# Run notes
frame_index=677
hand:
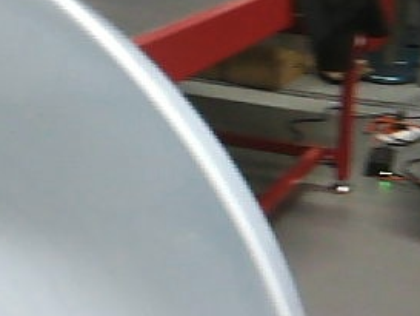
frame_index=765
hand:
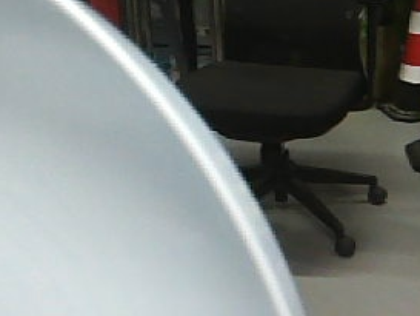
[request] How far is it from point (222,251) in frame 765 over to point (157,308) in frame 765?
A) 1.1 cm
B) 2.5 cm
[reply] B) 2.5 cm
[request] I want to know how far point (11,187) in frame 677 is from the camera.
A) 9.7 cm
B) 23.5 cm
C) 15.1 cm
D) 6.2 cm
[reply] C) 15.1 cm
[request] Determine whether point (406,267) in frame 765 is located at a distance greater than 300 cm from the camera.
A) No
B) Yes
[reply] A) No
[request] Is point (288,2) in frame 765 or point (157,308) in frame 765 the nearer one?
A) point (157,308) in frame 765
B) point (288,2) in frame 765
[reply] A) point (157,308) in frame 765
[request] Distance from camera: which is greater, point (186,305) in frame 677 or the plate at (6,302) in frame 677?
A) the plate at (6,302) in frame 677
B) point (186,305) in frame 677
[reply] A) the plate at (6,302) in frame 677
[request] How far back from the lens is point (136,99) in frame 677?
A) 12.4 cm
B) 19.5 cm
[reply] A) 12.4 cm
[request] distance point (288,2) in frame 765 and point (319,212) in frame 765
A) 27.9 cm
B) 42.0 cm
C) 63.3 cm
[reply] C) 63.3 cm
